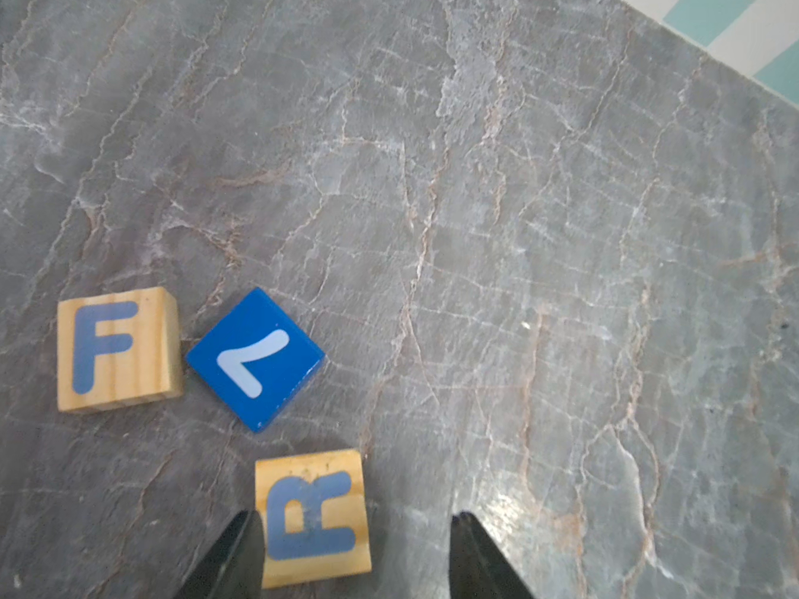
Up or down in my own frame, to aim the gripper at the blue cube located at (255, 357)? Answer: Up.
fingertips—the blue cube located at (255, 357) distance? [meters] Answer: Approximately 0.052 m.
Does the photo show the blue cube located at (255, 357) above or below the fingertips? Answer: Above.
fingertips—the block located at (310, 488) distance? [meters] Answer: Approximately 0.019 m.
